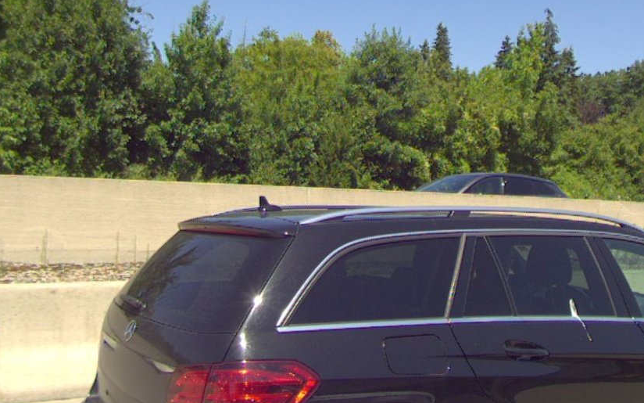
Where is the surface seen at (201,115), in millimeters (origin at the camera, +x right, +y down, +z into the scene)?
(-4907, -3329, 31202)

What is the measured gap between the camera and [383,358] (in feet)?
9.68

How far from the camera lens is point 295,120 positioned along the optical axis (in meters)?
34.9

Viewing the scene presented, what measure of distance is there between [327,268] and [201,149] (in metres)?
30.7

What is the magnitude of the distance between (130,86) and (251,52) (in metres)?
26.0

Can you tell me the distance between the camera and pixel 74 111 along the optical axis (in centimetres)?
3007

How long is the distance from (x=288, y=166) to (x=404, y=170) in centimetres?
627

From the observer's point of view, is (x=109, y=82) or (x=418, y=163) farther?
(x=418, y=163)

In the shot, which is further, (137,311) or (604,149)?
(604,149)

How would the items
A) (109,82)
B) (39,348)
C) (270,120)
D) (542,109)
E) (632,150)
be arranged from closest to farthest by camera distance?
1. (39,348)
2. (109,82)
3. (270,120)
4. (542,109)
5. (632,150)

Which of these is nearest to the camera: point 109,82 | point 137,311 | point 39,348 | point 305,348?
point 39,348

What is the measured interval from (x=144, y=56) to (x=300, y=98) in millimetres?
7262

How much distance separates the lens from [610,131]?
47534 mm

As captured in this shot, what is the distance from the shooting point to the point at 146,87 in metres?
31.8

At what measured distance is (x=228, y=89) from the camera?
33.3m

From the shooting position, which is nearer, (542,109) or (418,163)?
(418,163)

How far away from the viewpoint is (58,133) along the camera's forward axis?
29817 mm

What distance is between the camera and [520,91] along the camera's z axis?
166 feet

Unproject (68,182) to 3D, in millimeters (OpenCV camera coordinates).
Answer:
(-2763, -196, 8375)

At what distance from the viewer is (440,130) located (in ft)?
123

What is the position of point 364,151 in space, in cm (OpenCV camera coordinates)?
(203, -230, 3682)

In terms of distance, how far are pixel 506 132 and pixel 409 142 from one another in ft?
38.5

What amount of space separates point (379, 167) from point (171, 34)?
41.0ft
